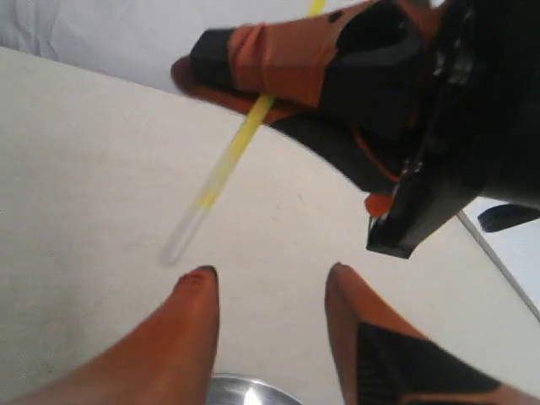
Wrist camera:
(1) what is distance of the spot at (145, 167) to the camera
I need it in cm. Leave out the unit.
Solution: 45.1
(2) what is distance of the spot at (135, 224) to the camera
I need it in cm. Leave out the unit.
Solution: 39.0
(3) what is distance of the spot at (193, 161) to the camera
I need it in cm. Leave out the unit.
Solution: 50.2
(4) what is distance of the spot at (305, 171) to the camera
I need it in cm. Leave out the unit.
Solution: 62.1
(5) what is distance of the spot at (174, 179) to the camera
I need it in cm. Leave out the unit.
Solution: 46.1
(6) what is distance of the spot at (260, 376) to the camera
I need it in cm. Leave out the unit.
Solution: 34.7
